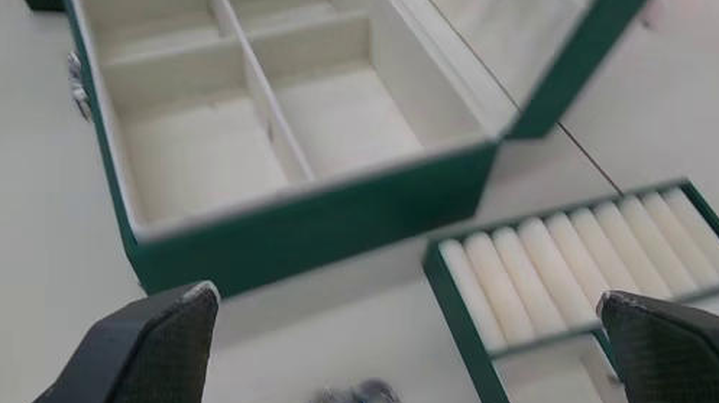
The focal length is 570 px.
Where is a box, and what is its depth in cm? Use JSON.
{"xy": [308, 81], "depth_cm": 33.8}
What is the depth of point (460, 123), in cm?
27.4
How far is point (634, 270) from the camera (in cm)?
27.2
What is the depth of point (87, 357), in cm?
6.8
